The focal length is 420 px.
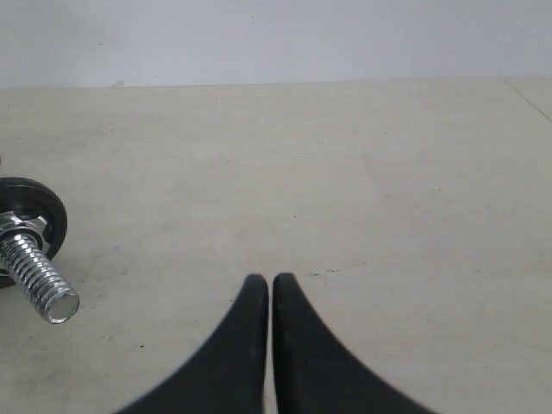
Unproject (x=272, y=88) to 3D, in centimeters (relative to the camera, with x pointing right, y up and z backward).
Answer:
(-0.3, 15.3, -65.5)

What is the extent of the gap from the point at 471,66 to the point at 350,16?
20.7cm

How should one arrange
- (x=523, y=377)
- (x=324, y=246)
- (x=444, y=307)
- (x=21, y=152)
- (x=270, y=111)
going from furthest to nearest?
(x=270, y=111)
(x=21, y=152)
(x=324, y=246)
(x=444, y=307)
(x=523, y=377)

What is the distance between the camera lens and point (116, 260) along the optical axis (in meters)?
0.367

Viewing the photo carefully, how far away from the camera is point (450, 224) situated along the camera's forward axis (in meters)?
0.397

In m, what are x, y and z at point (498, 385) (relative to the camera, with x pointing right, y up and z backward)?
(0.142, -0.126, -0.274)

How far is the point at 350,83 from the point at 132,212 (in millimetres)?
402

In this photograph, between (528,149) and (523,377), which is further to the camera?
(528,149)

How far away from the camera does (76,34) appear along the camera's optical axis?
620mm

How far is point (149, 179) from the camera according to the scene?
46.5 centimetres

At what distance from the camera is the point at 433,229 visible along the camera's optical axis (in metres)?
0.392

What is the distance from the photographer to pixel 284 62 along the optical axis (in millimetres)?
648

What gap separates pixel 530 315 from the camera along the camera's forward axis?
31.5cm

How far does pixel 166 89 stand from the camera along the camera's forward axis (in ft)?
2.171

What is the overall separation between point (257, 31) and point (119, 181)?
30.4 centimetres

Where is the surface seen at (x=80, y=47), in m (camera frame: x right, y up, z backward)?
(-0.286, 0.207, -0.631)

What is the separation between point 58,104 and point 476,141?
572 millimetres

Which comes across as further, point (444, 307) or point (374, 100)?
point (374, 100)

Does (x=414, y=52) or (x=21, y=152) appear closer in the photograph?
(x=21, y=152)

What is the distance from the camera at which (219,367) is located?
7.0cm

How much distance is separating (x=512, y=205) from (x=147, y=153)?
1.308ft

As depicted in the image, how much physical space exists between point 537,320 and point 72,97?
2.093ft

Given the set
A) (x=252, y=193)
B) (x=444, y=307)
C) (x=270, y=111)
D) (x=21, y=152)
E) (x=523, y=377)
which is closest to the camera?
(x=523, y=377)
